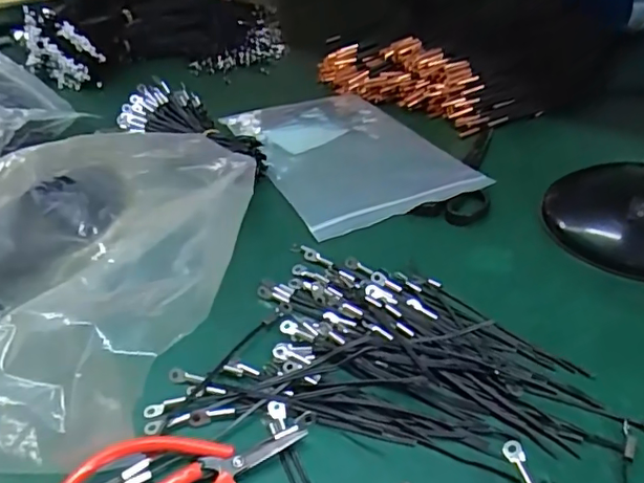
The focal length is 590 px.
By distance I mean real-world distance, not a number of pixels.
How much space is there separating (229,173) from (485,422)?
256mm

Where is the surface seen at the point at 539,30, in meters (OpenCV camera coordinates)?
(0.241, -0.233, 0.652)

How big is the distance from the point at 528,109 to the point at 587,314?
0.929ft

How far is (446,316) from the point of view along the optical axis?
366mm

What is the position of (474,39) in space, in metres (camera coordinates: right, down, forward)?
(0.170, -0.226, 0.658)

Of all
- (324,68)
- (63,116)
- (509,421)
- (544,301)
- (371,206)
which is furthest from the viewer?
(324,68)

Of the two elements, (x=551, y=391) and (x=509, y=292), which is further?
(x=509, y=292)

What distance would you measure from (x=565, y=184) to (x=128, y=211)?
0.34 metres

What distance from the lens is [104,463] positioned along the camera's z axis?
28.4cm

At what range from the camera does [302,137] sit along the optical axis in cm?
56.9

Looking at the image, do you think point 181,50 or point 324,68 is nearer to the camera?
point 324,68

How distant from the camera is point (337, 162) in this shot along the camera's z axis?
1.763 feet

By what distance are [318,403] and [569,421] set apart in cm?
12.8

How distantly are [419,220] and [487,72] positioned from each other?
0.756 ft

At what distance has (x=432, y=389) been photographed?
317 mm

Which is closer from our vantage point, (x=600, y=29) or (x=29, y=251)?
(x=29, y=251)

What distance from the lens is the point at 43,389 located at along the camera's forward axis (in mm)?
272

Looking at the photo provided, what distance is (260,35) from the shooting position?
2.547 ft

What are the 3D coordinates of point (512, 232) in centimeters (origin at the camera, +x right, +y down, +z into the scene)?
(13.9, -0.7, 43.0)

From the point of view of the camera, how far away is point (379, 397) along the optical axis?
1.027 ft

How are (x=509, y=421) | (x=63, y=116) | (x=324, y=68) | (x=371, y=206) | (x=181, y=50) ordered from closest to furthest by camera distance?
(x=509, y=421) < (x=371, y=206) < (x=63, y=116) < (x=324, y=68) < (x=181, y=50)

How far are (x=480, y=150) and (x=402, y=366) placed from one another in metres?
0.28

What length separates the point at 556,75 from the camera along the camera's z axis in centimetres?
61.4
